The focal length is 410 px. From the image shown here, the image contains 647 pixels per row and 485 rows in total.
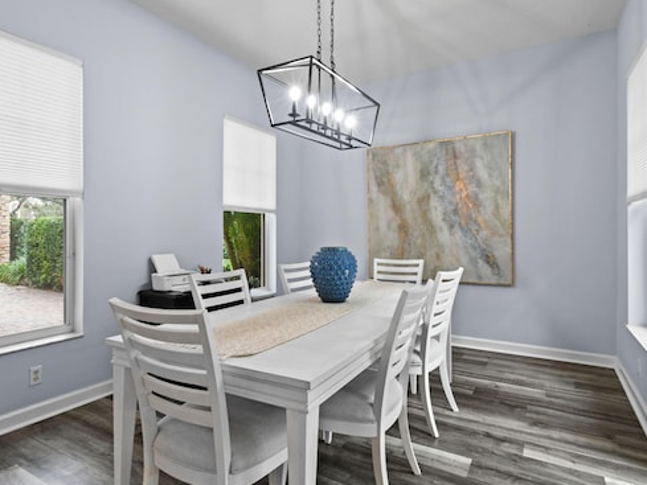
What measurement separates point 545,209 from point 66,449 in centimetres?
407

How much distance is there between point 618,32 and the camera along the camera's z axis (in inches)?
138

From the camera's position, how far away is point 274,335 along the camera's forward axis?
1.79 metres

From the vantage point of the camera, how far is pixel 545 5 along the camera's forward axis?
3.23 metres

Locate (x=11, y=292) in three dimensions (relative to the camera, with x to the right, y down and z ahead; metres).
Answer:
(-1.98, 0.32, 2.55)

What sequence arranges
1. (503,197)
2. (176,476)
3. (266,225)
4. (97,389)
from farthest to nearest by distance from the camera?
(266,225) → (503,197) → (97,389) → (176,476)

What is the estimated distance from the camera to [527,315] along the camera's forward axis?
3.96 m

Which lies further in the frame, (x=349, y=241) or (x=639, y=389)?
(x=349, y=241)

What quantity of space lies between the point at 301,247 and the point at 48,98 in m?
3.08

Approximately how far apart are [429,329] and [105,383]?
229cm

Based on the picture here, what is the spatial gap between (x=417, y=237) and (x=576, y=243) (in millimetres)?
1404

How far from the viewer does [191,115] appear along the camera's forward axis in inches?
141

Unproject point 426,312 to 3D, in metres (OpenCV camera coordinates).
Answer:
(0.59, 0.40, 2.39)

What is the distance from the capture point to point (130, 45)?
3.06 m

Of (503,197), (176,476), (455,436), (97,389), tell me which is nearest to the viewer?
(176,476)

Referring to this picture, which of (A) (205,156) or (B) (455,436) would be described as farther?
(A) (205,156)

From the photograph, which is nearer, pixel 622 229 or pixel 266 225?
pixel 622 229

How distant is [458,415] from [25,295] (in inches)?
114

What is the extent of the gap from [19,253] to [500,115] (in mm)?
4149

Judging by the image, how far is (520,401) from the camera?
9.49 feet

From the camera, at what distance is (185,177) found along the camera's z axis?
3.52 metres

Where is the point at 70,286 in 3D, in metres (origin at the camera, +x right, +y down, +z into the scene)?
(-1.75, 0.30, 2.80)

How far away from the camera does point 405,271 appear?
3.76 metres
